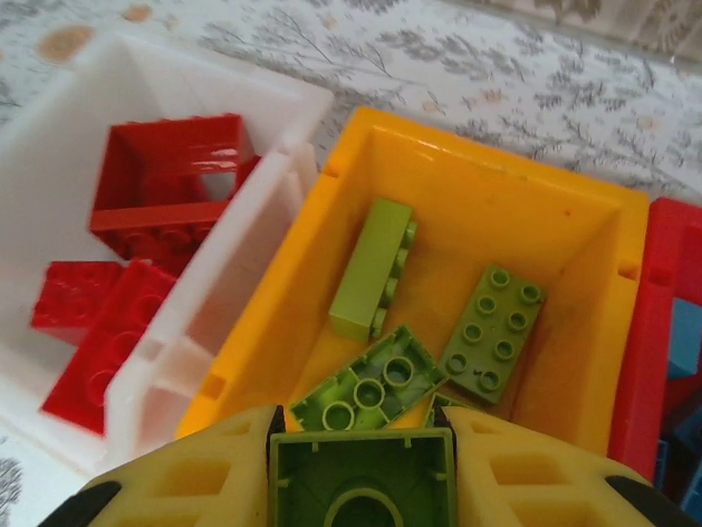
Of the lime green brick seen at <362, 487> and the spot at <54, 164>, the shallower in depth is the lime green brick seen at <362, 487>.
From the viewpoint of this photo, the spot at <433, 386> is 0.185 metres away.
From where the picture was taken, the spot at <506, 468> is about 0.068 metres away.
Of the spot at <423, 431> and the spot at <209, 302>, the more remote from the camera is the spot at <209, 302>.
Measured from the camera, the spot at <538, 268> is 0.210 metres away.
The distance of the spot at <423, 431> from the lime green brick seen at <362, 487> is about 0.014 metres.
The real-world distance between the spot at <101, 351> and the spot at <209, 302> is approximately 0.053 metres.
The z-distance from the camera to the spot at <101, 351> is 0.168 metres.
